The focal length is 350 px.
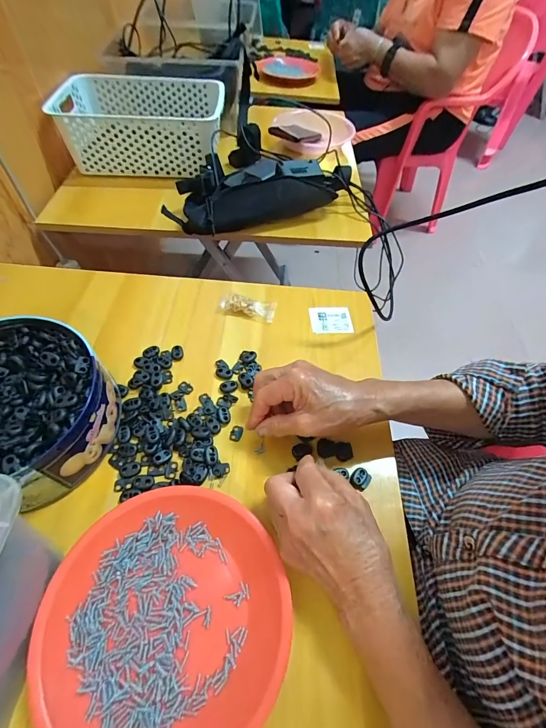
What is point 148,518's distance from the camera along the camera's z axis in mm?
326

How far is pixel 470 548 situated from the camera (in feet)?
0.91

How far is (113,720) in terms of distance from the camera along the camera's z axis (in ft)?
0.82

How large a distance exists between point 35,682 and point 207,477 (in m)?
0.19

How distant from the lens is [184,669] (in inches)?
10.74

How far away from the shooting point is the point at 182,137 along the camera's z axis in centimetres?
62.7

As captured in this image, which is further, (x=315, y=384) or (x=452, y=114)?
(x=452, y=114)

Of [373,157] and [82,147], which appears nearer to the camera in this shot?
[82,147]

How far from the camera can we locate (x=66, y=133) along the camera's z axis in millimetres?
625

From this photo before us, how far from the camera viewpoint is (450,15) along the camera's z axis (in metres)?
0.90

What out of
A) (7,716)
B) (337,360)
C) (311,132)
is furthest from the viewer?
(311,132)

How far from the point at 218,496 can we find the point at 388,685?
187 millimetres

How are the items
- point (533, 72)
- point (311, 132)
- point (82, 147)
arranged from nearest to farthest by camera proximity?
1. point (82, 147)
2. point (311, 132)
3. point (533, 72)

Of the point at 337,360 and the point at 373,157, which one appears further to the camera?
the point at 373,157

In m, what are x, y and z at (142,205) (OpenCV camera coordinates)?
(-0.276, -0.335, 0.734)

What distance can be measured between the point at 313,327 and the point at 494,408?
24.0 cm

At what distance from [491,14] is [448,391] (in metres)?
1.11

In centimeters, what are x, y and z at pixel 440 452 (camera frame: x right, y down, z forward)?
(20.4, 10.8, 42.2)

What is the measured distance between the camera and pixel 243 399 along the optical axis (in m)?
0.42

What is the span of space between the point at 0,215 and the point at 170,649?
649 mm

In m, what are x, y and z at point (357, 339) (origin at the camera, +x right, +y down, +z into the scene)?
(0.119, -0.035, 0.486)

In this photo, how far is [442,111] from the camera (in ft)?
3.50

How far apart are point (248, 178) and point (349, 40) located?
73.8cm
